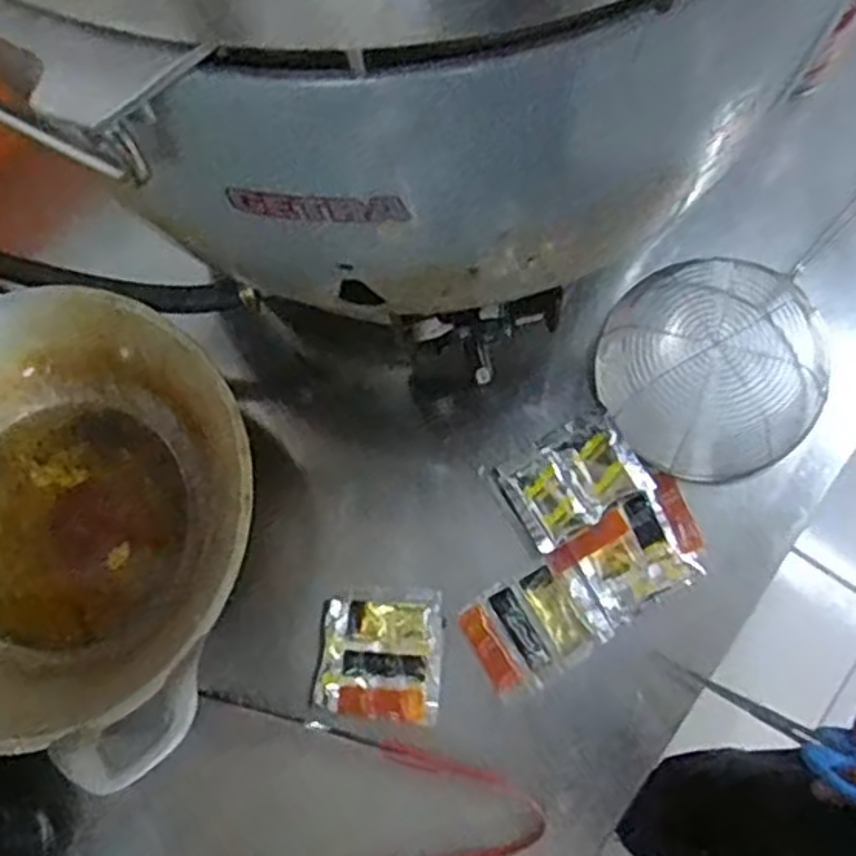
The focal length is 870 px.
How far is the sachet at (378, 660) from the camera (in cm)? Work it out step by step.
Endpoints: (317, 661), (442, 660)
Actual span: about 8.2 cm
Span in pixels = sqrt((442 - 317)^2 + (661 - 660)^2) = 125 px
Depth = focal length * actual span / span in pixels = 870 * 8.2 / 125 = 57.1 cm
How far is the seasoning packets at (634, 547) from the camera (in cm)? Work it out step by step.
Endpoints: (566, 601), (692, 515)
Actual span: about 10.1 cm
Span in pixels = sqrt((692 - 566)^2 + (601 - 515)^2) = 153 px
Depth = focal length * actual span / span in pixels = 870 * 10.1 / 153 = 57.4 cm
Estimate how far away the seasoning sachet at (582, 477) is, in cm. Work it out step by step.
Endpoints: (515, 518), (629, 447)
Actual span: about 9.1 cm
Span in pixels = sqrt((629 - 515)^2 + (518 - 447)^2) = 134 px
Depth = focal length * actual span / span in pixels = 870 * 9.1 / 134 = 59.1 cm
